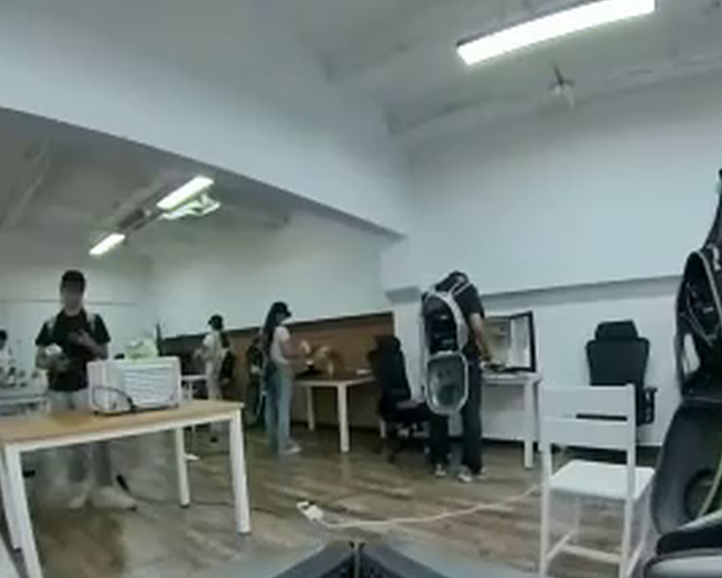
Let me know the depth of point (347, 9). In feet, please. Number only.
Answer:
8.8
Estimate depth: point (488, 176). In feet, please. Number only.
Answer:
12.1
From this vantage point, how far off is point (420, 63)? In feet, please. Number only.
Answer:
10.5
What distance separates point (479, 222) from point (312, 101)? In feet, please. Number only.
Answer:
5.9
